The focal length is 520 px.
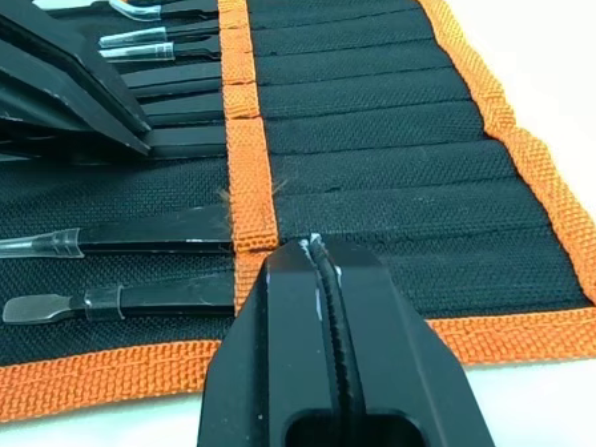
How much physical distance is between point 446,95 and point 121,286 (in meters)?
0.099

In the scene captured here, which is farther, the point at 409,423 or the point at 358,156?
the point at 358,156

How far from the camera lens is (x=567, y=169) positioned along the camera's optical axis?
0.127 metres

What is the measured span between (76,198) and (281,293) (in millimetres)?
78

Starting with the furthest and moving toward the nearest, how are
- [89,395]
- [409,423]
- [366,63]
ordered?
[366,63] > [89,395] > [409,423]

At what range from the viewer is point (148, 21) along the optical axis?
0.184 metres

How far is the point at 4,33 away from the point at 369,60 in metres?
0.101

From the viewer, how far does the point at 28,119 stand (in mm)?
114

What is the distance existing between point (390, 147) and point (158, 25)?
0.329 feet

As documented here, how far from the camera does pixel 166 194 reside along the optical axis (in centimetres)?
12.6

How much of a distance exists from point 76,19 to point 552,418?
0.637 ft

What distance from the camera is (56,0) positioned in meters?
0.195

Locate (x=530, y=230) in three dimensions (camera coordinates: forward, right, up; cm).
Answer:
(11.6, 5.0, -0.2)

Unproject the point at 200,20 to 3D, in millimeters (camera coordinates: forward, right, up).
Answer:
(183, -35, 73)

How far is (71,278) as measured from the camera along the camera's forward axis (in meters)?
0.112

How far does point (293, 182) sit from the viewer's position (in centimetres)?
12.6

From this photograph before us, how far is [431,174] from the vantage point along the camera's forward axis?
0.128 m

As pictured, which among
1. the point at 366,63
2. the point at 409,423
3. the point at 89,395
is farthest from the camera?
the point at 366,63

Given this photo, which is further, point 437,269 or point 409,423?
point 437,269

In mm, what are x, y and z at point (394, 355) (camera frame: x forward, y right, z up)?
(65, 12, -16)

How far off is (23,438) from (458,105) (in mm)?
128

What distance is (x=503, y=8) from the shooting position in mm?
184

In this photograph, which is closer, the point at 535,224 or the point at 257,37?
the point at 535,224
